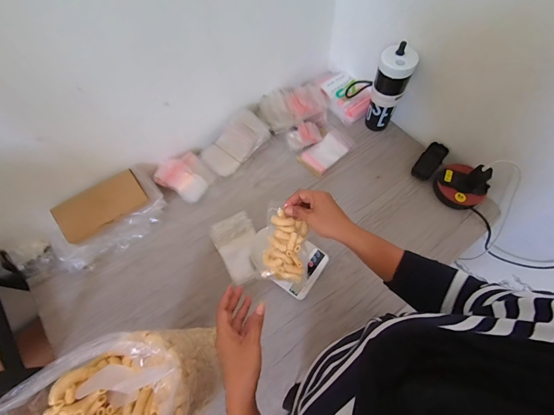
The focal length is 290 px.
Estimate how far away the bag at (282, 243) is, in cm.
52.3
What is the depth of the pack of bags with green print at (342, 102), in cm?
89.1
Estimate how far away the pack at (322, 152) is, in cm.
84.0
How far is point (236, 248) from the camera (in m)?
0.717
